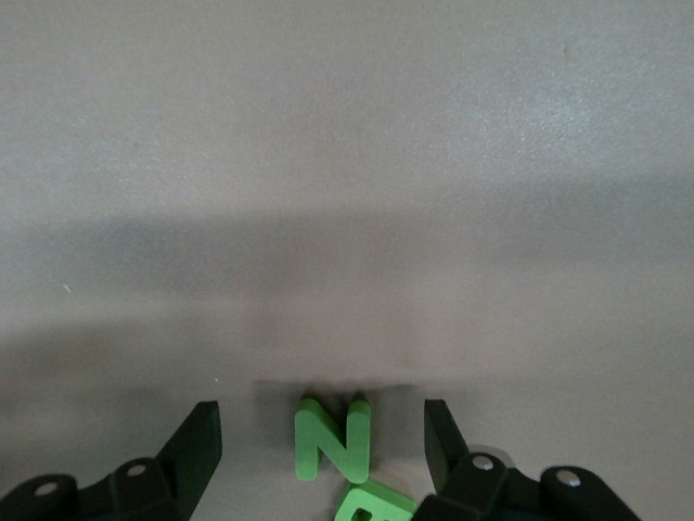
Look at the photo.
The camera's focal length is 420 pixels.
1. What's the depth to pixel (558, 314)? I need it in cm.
15.7 centimetres
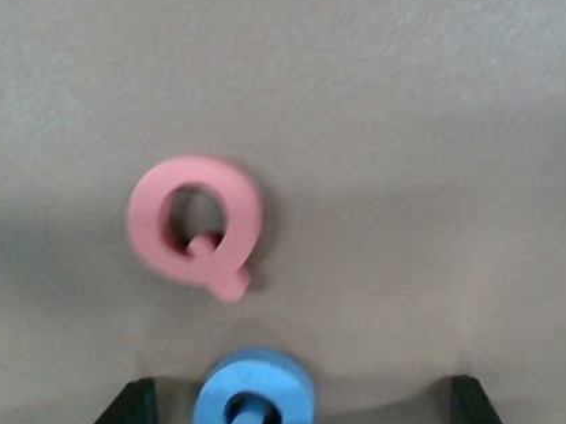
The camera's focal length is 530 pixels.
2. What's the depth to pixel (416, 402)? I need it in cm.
14.4 centimetres
